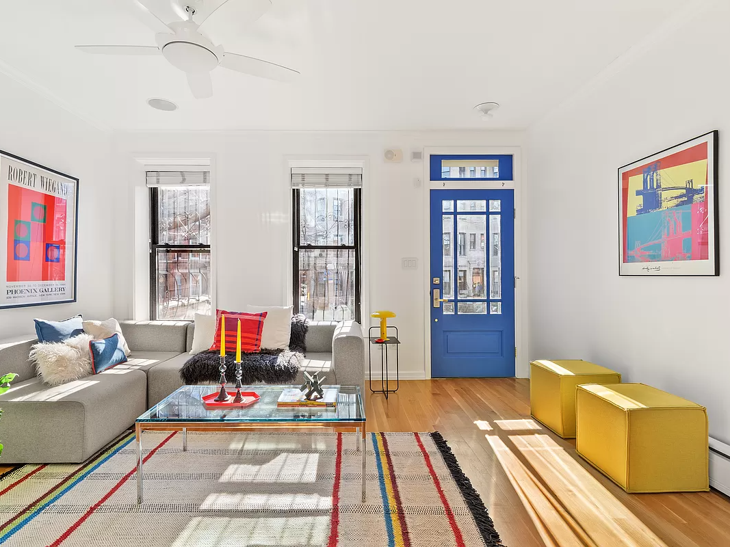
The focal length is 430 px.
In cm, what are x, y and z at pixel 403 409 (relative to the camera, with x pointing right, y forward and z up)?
(31, 353, -111)

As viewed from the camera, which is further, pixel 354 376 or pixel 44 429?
pixel 354 376

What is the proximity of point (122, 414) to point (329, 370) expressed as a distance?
1.44 metres

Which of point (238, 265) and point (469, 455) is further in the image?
point (238, 265)

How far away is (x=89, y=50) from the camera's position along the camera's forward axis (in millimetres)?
2283

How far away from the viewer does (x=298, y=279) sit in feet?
15.6

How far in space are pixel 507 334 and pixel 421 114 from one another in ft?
7.93

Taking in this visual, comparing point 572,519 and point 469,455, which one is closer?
point 572,519

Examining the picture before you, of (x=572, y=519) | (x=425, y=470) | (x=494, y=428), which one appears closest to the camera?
(x=572, y=519)

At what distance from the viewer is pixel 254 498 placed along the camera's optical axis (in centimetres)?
212

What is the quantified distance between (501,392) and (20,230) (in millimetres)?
4169

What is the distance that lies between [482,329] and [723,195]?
8.55 feet

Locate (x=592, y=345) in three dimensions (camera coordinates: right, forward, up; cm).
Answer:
(179, 343, -57)

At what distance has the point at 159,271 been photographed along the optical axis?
470cm

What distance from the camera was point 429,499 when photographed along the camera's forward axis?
6.93 ft

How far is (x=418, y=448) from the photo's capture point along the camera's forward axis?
2715 mm

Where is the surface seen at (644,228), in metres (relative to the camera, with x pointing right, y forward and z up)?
(1.80, 2.81, 0.29)

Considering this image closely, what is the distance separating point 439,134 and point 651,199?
2.30 meters

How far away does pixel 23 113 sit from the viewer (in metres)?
3.28

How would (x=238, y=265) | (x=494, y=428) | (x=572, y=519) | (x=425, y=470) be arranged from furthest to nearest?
1. (x=238, y=265)
2. (x=494, y=428)
3. (x=425, y=470)
4. (x=572, y=519)

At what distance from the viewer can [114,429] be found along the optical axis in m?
2.80

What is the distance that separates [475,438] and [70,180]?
12.9ft

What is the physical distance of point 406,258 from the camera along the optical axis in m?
4.57
